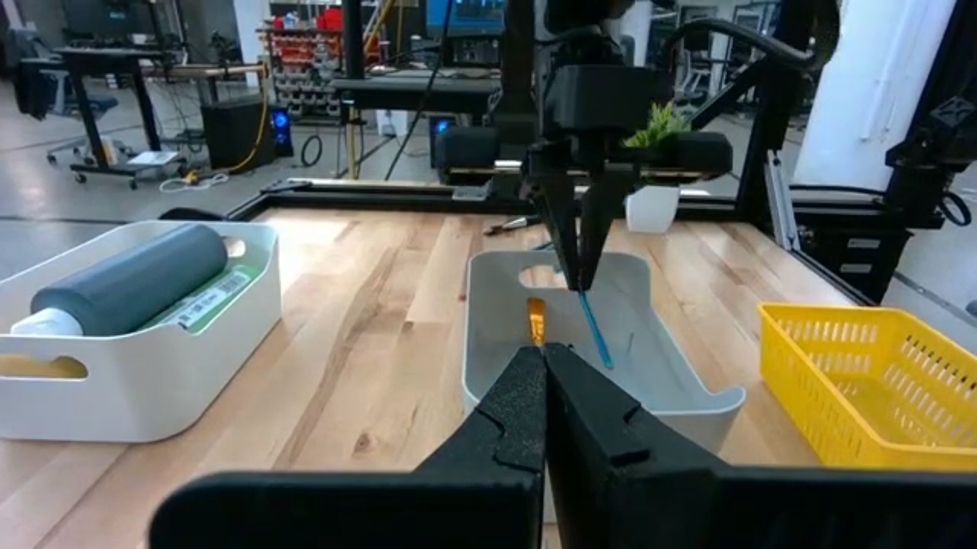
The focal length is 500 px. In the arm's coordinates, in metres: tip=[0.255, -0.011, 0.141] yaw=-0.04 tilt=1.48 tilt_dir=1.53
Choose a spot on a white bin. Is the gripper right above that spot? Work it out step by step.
White bin: pixel (92, 359)
Going straight down, the gripper lands: below the image
Gap right in the image ≈ -0.237 m
Gap up in the image ≈ 0.139 m
Image right, in the arm's axes = (cos(yaw), sin(yaw)) = (cos(-0.04), sin(-0.04)) = (0.999, -0.040)
Image up, in the arm's axes = (-sin(yaw), cos(yaw)) = (0.040, 0.999)
Move = gap right × image right + gap up × image up = -0.237 × (0.999, -0.040) + 0.139 × (0.040, 0.999) = (-0.231, 0.148) m
Target = tip + move = (0.255, -0.011) + (-0.231, 0.148) = (0.024, 0.137) m
Distance to move = √((-0.231)² + 0.148²) = 0.274 m
Lined up (within 0.02 m)? 0.274 ≥ 0.02, so no
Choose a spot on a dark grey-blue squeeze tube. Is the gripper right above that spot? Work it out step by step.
Dark grey-blue squeeze tube: pixel (132, 282)
Going straight down, the gripper lands: below the image
Gap right in the image ≈ -0.259 m
Gap up in the image ≈ 0.212 m
Image right, in the arm's axes = (cos(yaw), sin(yaw)) = (cos(-0.04), sin(-0.04)) = (0.999, -0.040)
Image up, in the arm's axes = (-sin(yaw), cos(yaw)) = (0.040, 0.999)
Move = gap right × image right + gap up × image up = -0.259 × (0.999, -0.040) + 0.212 × (0.040, 0.999) = (-0.250, 0.222) m
Target = tip + move = (0.255, -0.011) + (-0.250, 0.222) = (0.005, 0.211) m
Distance to move = √((-0.250)² + 0.222²) = 0.334 m
Lined up (within 0.02 m)? 0.334 ≥ 0.02, so no
